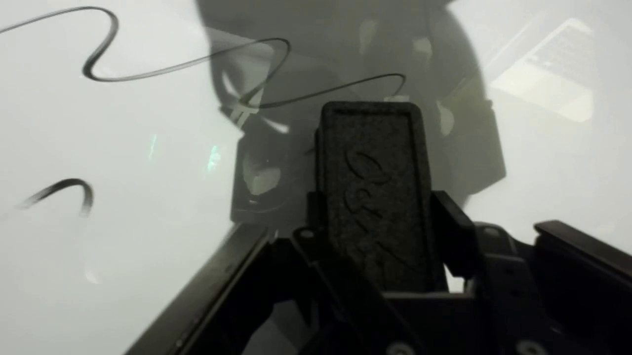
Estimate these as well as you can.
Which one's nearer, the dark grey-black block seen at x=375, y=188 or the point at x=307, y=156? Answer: the dark grey-black block seen at x=375, y=188
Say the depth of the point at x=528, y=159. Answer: ~24.1 centimetres
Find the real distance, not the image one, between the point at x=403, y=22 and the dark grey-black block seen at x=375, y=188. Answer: ~15.4 centimetres
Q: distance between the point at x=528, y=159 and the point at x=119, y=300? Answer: ~25.2 centimetres
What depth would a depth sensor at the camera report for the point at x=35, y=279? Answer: ~15.8 centimetres
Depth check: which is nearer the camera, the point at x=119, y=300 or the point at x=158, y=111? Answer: the point at x=119, y=300
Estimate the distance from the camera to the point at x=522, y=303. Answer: ~8.5 centimetres
